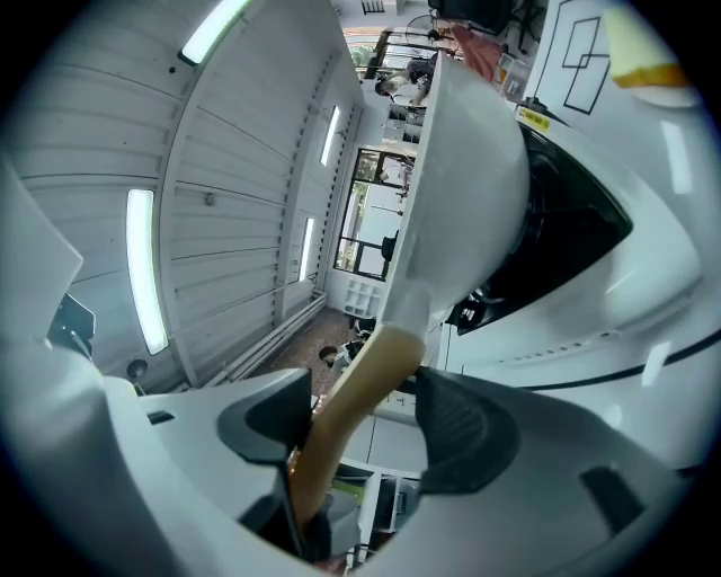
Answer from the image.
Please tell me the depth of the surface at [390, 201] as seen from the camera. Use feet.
11.6 feet

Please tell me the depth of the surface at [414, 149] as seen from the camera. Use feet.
9.9 feet

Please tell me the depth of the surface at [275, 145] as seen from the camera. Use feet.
6.0 feet

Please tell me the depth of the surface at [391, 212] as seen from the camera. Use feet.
11.8 feet

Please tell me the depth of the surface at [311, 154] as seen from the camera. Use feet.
8.4 feet

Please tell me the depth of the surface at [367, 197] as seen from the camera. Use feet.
11.8 feet

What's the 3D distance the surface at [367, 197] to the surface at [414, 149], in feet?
5.0 feet

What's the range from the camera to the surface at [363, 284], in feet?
13.1 feet

